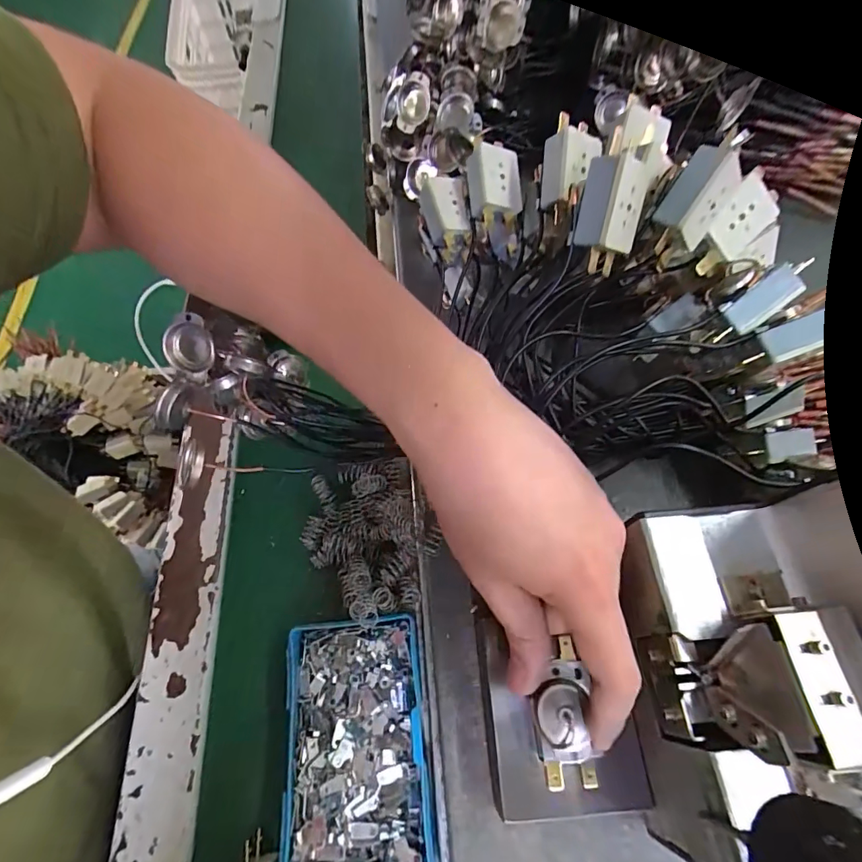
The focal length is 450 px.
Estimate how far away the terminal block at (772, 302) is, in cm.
23.4
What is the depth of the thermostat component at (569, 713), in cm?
20.0
